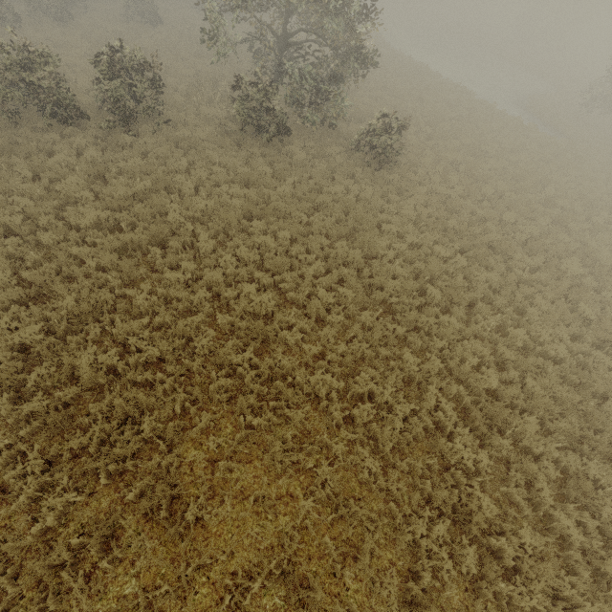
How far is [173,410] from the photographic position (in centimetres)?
659

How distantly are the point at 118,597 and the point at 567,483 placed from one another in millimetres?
9073

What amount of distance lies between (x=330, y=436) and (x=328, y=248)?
603 cm

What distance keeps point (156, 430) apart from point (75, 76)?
19370 millimetres

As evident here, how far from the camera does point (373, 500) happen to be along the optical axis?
6102 millimetres

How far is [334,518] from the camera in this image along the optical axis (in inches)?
230

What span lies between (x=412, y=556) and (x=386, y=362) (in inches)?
157

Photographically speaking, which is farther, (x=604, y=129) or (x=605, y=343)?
(x=604, y=129)

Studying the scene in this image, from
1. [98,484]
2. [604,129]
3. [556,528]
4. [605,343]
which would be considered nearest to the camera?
[98,484]

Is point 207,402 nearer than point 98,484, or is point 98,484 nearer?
point 98,484

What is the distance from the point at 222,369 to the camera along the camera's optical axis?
7367mm

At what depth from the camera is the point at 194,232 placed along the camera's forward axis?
10.3m

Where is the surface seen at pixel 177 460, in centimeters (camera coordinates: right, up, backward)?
(-249, -299, -592)

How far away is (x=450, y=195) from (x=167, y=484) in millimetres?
15738

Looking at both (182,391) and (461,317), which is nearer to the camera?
(182,391)

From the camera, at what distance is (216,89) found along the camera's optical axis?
18.0 meters

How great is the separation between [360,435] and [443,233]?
8.94m

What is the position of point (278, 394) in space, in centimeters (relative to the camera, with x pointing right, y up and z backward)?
(-64, -209, -721)

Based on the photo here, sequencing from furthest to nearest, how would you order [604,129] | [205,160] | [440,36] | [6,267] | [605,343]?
[440,36] → [604,129] → [205,160] → [605,343] → [6,267]

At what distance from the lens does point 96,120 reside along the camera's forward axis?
1351 centimetres

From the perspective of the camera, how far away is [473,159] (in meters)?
17.8

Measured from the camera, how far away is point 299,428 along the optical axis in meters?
6.79
